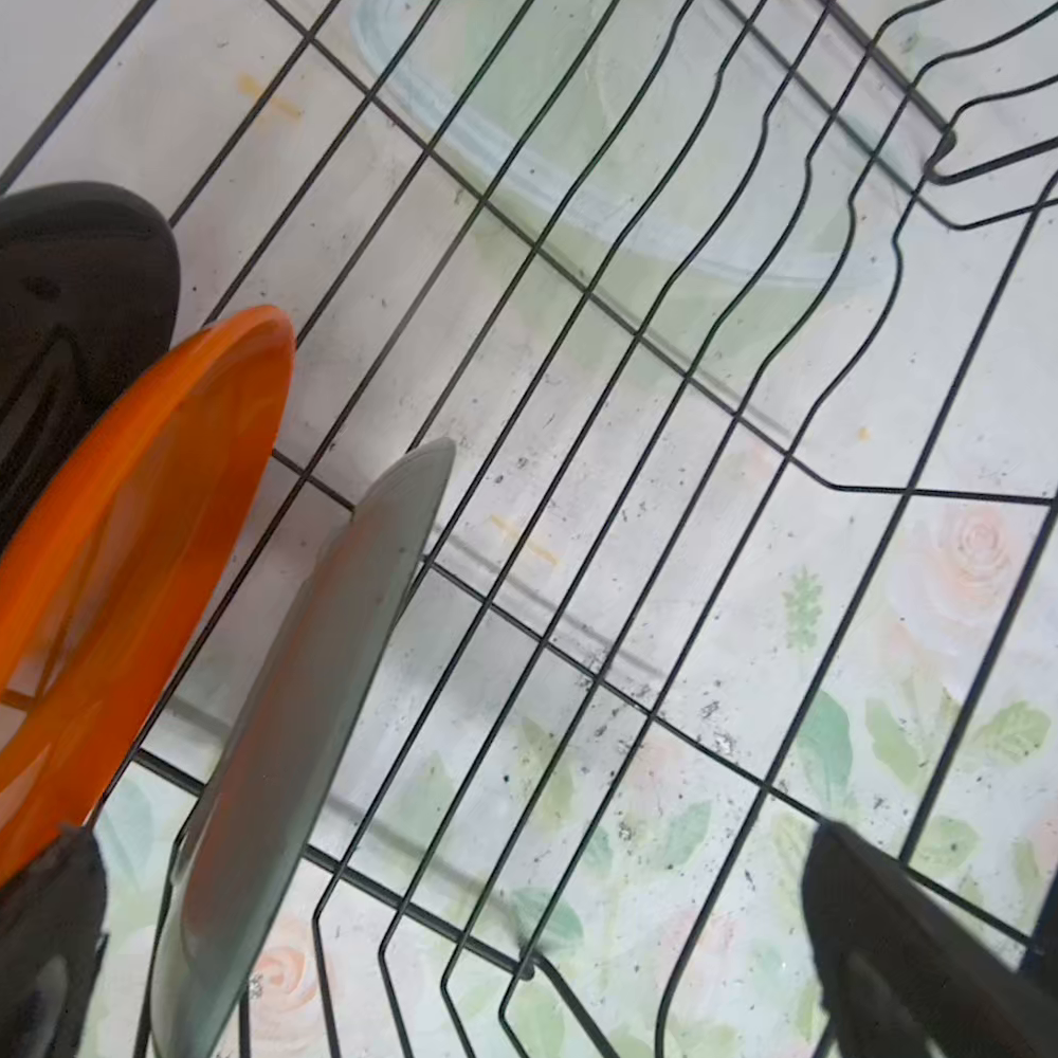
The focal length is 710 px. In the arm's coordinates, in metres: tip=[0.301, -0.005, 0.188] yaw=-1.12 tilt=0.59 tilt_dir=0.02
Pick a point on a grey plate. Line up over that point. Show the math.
Grey plate: at (305, 743)
Going straight down, the gripper lands at: (323, 645)
Error right in the picture ≈ -0.017 m
Error up in the picture ≈ 0.008 m (as if seen from straight overhead; perspective puts the point's pixel below the landing spot)
Picture right, in the arm's axes = (cos(yaw), sin(yaw)) = (cos(-1.12), sin(-1.12)) = (0.436, -0.900)
Picture up, in the arm's axes = (-sin(yaw), cos(yaw)) = (0.900, 0.436)
Move = error right × picture right + error up × picture up = -0.017 × (0.436, -0.900) + 0.008 × (0.900, 0.436) = (0.000, 0.019) m
Target = tip + move = (0.301, -0.005) + (0.000, 0.019) = (0.301, 0.014) m
Distance to move = √(0.000² + 0.019²) = 0.019 m
Lined up before the move (within 0.02 m)? 0.019 < 0.02, so yes
